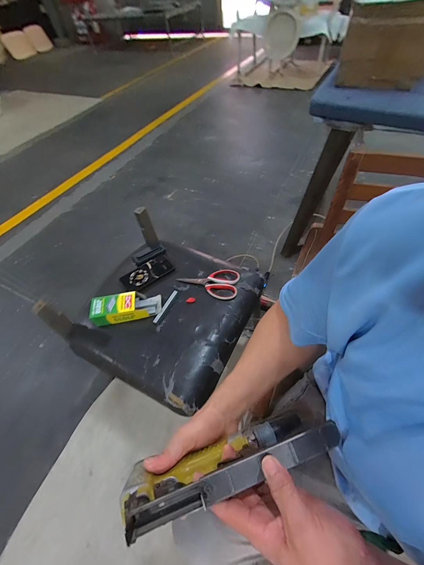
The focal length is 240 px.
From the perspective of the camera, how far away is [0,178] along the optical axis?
2.07m

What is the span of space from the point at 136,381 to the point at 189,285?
0.30 metres

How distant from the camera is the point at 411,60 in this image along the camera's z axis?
64.6 cm

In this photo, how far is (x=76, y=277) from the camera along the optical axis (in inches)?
57.07

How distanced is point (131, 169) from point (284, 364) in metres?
2.07

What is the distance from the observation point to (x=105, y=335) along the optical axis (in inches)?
26.08

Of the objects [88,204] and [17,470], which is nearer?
[17,470]

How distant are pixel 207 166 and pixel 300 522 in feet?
6.75

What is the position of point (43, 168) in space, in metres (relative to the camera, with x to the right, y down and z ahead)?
(-1.568, -1.059, 2.255)

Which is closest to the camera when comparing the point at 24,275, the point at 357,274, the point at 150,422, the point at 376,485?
the point at 357,274

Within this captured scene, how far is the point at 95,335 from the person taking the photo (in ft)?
2.19

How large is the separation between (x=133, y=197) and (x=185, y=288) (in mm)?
1368

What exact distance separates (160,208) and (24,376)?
128.6 cm

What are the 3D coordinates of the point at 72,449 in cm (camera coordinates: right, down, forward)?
(-51.0, 61.5, 89.0)

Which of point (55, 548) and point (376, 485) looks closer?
point (376, 485)

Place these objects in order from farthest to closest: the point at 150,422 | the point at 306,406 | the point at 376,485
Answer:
the point at 150,422 > the point at 306,406 > the point at 376,485

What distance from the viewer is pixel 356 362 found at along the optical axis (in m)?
0.23

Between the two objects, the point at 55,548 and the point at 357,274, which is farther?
the point at 55,548

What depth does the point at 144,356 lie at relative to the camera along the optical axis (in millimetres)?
622

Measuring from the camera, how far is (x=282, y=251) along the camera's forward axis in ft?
4.43

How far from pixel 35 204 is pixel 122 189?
67.4cm

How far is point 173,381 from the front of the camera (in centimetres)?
57.4

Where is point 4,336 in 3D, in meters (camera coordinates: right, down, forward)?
(-1.061, 0.278, 1.244)
